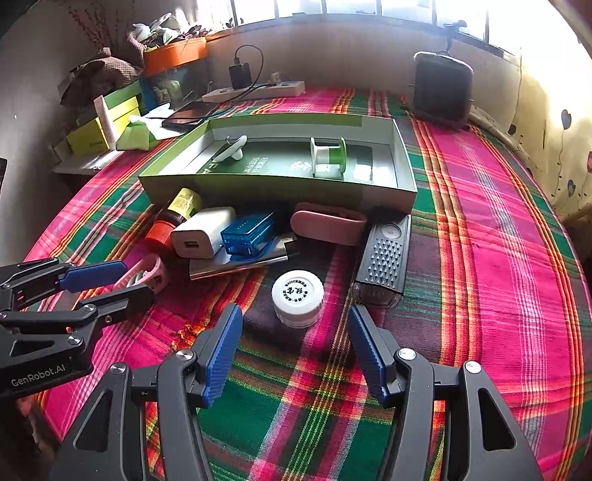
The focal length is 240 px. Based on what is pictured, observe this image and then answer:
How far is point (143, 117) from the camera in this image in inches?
12.36

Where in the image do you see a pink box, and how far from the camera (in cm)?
(328, 223), 14.5 cm

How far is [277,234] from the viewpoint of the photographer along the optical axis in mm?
155

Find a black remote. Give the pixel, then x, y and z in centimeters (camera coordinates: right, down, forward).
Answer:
(383, 256), at (4.7, 0.9, 12.3)

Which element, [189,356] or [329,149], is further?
[329,149]

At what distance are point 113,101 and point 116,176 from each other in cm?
33.2

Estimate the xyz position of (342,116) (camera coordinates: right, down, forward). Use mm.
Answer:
(54, -143, 241)

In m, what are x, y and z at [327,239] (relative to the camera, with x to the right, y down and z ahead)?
(0.020, -0.001, 0.150)

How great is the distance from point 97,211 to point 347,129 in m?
0.33

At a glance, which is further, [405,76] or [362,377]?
[405,76]

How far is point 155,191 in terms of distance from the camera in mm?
195

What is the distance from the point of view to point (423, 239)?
0.15 meters

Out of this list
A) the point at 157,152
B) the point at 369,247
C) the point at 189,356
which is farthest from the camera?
the point at 157,152

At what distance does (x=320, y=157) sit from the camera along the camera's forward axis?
7.45 inches

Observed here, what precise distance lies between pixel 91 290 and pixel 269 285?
0.525 ft

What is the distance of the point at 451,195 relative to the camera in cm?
18.7

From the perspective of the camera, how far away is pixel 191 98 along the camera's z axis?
0.59 m

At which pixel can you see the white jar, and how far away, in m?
[297,298], 0.114 m

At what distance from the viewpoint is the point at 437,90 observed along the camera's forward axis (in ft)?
0.94

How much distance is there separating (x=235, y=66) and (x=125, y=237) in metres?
0.48
